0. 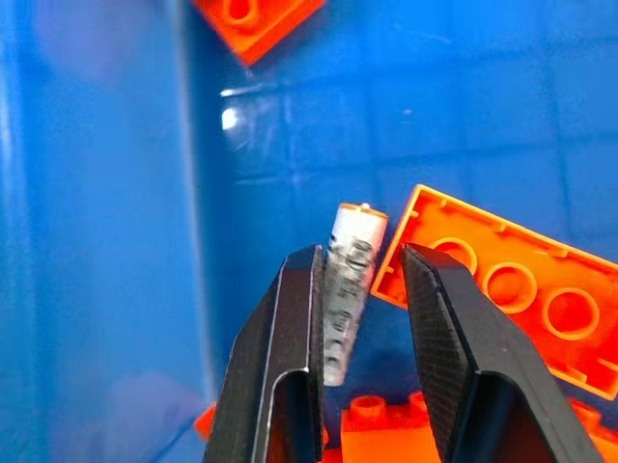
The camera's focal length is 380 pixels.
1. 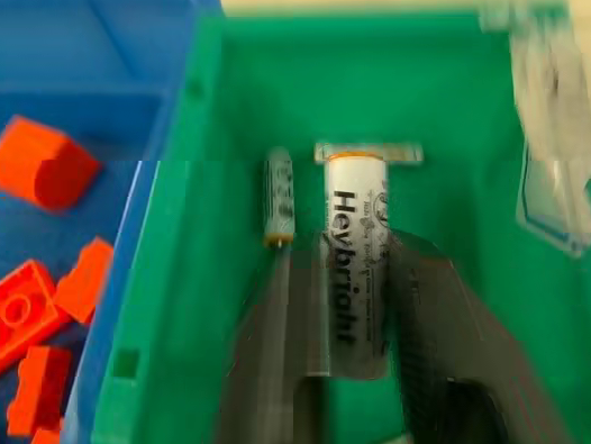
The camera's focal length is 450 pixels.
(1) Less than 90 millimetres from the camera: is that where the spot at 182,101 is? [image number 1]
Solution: No
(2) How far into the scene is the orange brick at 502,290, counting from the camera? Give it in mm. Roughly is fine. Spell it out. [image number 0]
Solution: One hundred six millimetres
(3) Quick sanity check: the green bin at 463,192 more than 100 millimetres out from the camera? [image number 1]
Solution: Yes
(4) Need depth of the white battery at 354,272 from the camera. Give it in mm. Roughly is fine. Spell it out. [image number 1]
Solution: Eighty-eight millimetres
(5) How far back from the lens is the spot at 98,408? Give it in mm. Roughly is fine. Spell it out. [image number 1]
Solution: One hundred one millimetres
